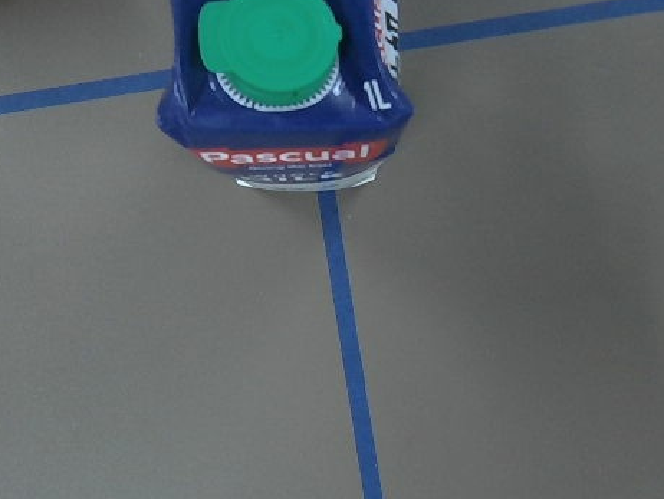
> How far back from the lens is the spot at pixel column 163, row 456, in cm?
In this image, the depth of the spot at pixel column 163, row 456 is roughly 36.1 centimeters.
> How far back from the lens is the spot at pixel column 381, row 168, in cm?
In this image, the depth of the spot at pixel column 381, row 168 is roughly 36.2 centimeters.
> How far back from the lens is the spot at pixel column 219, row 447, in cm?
In this image, the depth of the spot at pixel column 219, row 447 is roughly 36.1 centimeters.
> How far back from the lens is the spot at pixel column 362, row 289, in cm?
In this image, the depth of the spot at pixel column 362, row 289 is roughly 36.2 centimeters.
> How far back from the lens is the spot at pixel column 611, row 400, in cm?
In this image, the depth of the spot at pixel column 611, row 400 is roughly 36.2 centimeters.
